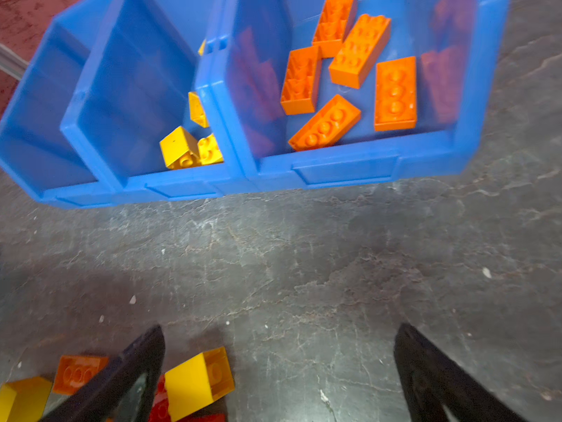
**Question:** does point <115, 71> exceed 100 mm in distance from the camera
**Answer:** yes

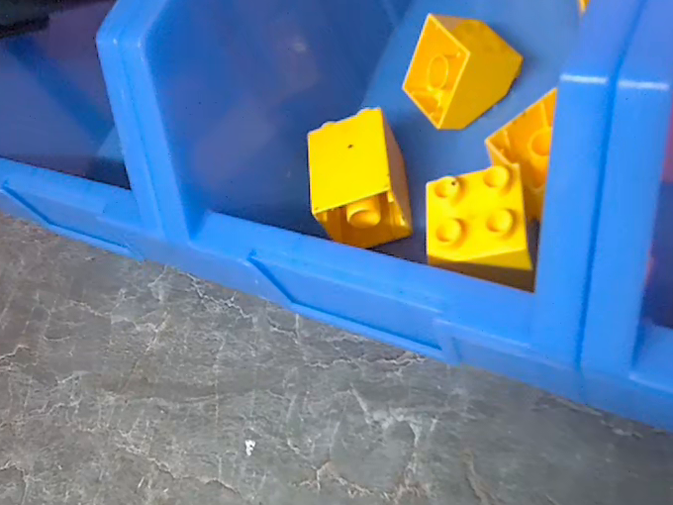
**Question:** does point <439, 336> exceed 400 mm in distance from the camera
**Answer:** no

